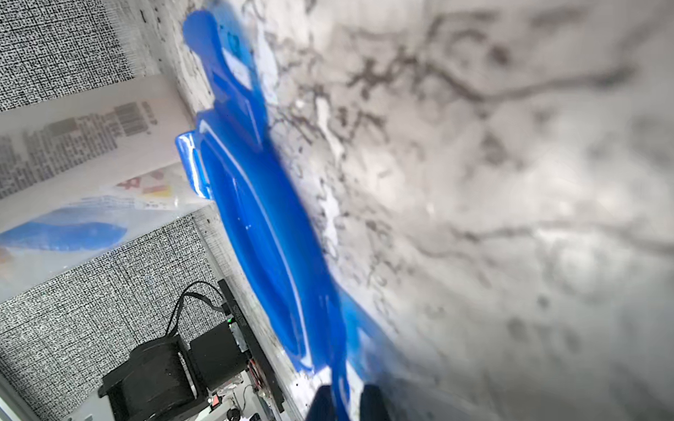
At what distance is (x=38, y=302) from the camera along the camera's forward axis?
2.169ft

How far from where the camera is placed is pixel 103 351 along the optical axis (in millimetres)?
739

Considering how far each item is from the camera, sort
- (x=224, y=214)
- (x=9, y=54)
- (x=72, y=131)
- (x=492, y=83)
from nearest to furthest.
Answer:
(x=492, y=83) < (x=224, y=214) < (x=72, y=131) < (x=9, y=54)

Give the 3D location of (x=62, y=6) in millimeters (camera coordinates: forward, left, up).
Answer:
(566, 413, 288)

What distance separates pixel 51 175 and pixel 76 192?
0.011m

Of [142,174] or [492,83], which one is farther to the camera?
[142,174]

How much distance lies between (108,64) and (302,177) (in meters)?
0.680

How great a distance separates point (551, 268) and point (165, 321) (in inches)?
33.84

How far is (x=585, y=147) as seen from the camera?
0.026 meters

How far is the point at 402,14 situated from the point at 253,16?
0.134ft

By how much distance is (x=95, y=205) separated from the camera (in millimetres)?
180

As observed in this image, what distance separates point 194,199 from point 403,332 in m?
0.173

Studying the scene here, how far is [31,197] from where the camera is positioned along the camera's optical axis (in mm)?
160

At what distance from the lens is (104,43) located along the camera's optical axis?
601 mm

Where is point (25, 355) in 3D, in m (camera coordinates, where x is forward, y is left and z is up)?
(0.675, 0.543, -0.236)

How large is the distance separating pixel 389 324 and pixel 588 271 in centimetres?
4.1

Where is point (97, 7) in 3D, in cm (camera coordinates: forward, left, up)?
(58.3, 37.3, 29.6)

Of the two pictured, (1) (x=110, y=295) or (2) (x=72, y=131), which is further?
(1) (x=110, y=295)

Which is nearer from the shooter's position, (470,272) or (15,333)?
(470,272)

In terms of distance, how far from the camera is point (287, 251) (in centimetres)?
8.4

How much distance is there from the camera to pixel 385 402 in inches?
3.43

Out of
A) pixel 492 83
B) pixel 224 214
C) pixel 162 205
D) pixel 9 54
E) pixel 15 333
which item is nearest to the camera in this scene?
pixel 492 83

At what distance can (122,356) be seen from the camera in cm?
76.0
